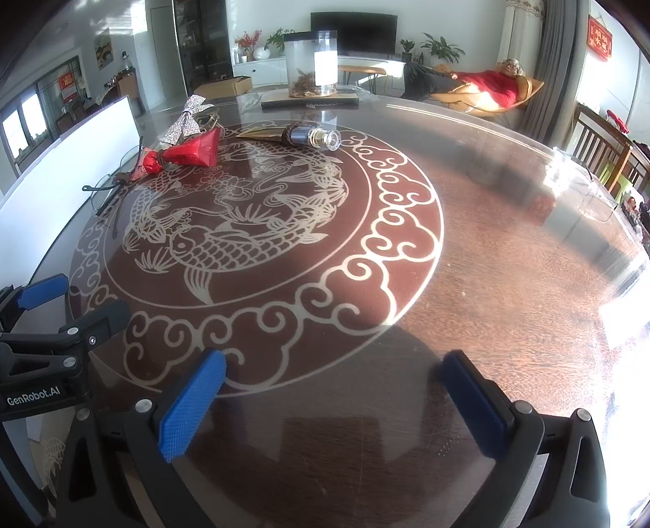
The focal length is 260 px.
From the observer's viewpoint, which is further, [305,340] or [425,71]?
[425,71]

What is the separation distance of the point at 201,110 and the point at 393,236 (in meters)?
0.272

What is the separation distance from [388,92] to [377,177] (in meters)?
2.574

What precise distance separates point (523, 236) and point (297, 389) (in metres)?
0.202

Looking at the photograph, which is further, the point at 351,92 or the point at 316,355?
the point at 351,92

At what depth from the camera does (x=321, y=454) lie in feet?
0.280

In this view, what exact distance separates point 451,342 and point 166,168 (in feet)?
1.063

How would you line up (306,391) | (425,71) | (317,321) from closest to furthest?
1. (306,391)
2. (317,321)
3. (425,71)

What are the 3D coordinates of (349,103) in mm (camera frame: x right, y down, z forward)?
(38, -261, 354)

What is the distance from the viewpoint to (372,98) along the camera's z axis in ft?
1.211

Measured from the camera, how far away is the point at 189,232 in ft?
0.558

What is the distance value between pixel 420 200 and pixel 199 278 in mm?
168

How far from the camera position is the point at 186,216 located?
0.599ft

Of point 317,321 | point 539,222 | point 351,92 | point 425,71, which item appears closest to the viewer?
point 317,321

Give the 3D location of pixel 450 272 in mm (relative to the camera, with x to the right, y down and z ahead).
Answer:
(77, 4, 143)

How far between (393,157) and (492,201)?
0.105 meters

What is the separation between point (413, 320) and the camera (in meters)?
0.124

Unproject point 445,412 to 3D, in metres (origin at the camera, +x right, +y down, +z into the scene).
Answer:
(0.055, 0.067, 0.093)

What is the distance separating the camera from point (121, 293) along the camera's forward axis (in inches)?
5.39

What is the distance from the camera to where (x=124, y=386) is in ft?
0.321

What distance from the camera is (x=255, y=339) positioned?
119 mm

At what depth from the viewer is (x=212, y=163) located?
9.03 inches

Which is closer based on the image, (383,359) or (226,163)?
(383,359)
